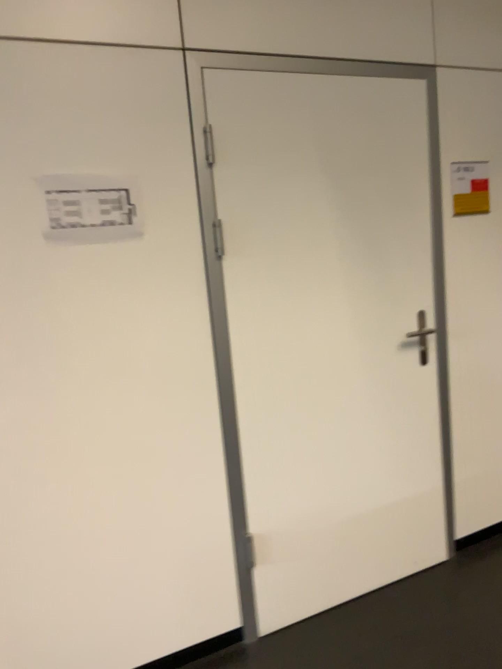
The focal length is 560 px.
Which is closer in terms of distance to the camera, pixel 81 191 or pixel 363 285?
pixel 81 191

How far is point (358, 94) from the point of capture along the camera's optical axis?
82.5 inches

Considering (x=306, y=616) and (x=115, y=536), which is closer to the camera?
(x=115, y=536)

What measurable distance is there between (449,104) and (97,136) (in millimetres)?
1445

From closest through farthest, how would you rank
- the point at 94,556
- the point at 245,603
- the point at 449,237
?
the point at 94,556 < the point at 245,603 < the point at 449,237

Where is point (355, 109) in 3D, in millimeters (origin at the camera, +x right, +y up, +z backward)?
(385, 829, -2098)

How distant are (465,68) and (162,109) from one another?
1335 millimetres

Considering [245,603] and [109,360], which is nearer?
[109,360]

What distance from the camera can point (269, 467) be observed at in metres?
2.09

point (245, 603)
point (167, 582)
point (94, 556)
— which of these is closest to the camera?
point (94, 556)

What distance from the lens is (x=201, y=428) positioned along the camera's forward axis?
1950mm

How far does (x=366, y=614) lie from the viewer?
2205 mm

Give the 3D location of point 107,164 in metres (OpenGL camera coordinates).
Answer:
(-0.44, 0.51, -1.73)

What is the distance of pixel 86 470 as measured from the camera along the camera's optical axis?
1.79 meters

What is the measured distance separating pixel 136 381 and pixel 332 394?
78 centimetres

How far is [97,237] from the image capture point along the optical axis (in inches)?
68.2

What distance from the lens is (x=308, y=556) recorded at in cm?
221

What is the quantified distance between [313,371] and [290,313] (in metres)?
0.24

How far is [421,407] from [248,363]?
852 mm

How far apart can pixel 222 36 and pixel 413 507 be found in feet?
6.50

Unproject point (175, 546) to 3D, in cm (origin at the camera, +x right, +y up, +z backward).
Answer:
(-27, -74, -195)

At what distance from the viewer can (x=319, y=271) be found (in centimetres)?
210

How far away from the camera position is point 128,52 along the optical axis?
5.64ft
